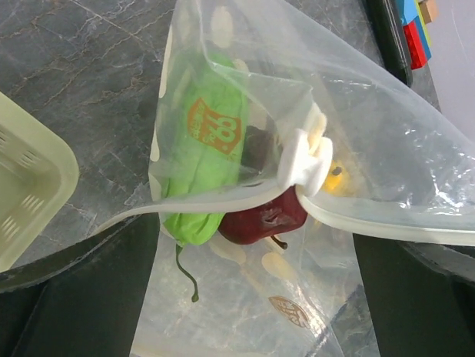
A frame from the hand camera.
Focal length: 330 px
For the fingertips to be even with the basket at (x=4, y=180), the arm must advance 4.5 cm.
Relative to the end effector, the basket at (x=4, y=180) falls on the left.
